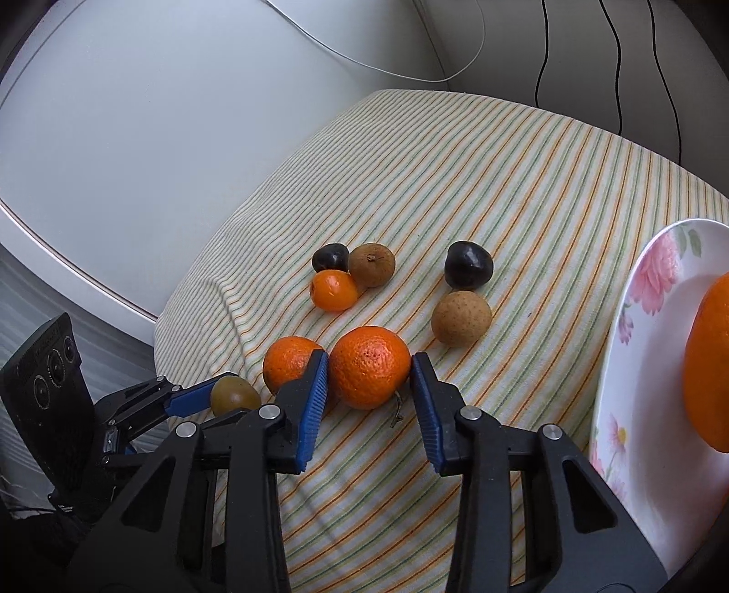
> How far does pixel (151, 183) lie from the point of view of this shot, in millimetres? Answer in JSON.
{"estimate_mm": 237}
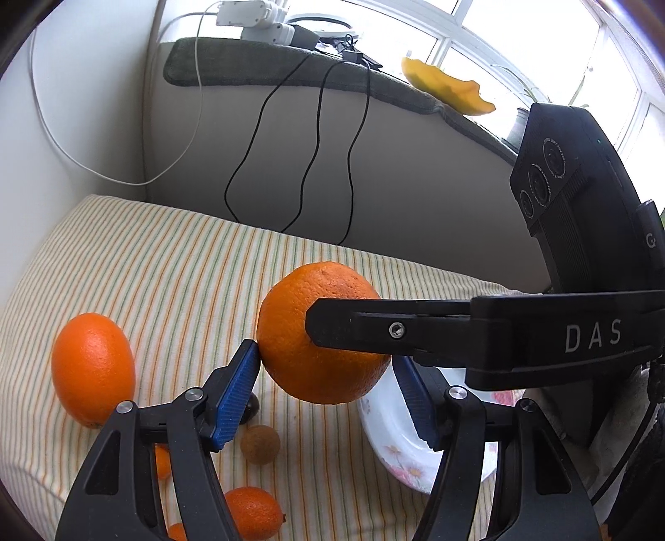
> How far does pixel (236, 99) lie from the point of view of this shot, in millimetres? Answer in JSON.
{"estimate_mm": 289}
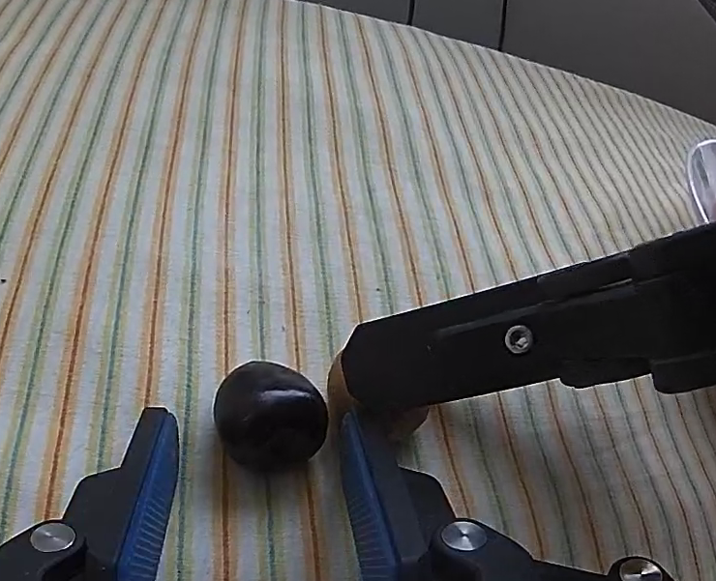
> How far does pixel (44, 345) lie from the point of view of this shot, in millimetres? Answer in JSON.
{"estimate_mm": 128}
